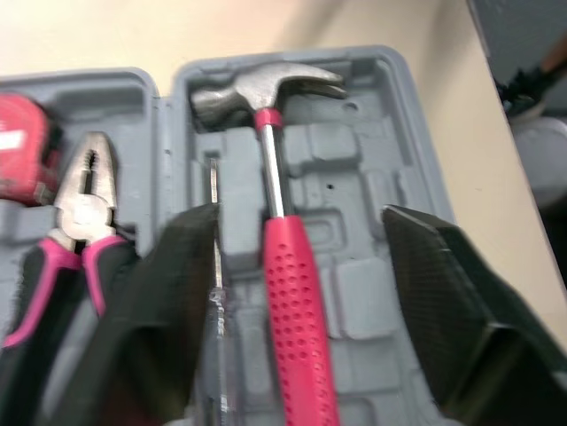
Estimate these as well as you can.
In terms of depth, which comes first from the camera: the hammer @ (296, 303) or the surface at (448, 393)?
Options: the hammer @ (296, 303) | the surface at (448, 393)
the surface at (448, 393)
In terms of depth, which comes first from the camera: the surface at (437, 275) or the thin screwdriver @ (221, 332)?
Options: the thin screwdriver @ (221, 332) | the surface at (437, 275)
the surface at (437, 275)
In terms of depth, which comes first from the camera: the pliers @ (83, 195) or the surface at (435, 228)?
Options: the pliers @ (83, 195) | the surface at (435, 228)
the surface at (435, 228)
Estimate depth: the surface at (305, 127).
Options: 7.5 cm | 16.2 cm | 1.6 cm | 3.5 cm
16.2 cm
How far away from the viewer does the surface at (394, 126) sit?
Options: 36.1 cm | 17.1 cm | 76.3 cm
17.1 cm
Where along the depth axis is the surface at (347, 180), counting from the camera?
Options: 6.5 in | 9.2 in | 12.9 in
6.5 in
